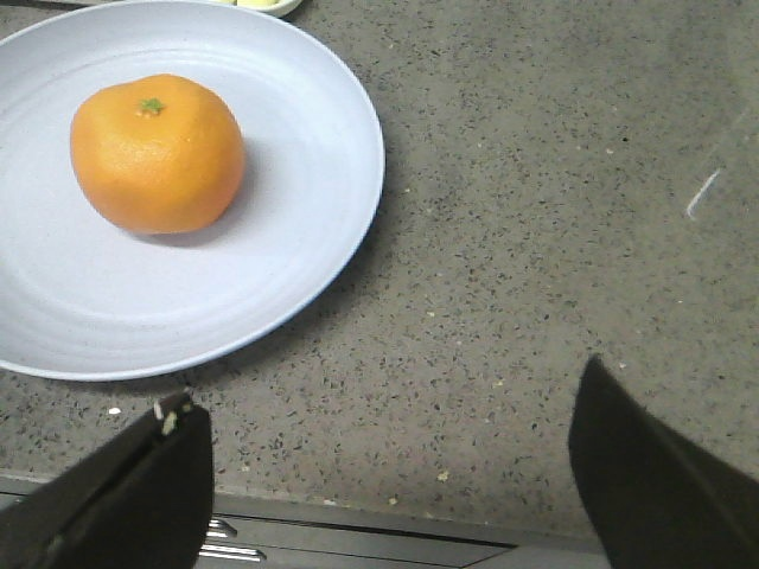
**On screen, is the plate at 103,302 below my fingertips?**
No

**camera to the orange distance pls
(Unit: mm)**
237 mm

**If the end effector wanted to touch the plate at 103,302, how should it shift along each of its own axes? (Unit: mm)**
Left by 126 mm, then down by 35 mm, then forward by 143 mm

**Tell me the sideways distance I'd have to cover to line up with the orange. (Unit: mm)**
Left by 92 mm

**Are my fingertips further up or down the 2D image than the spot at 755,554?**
Up

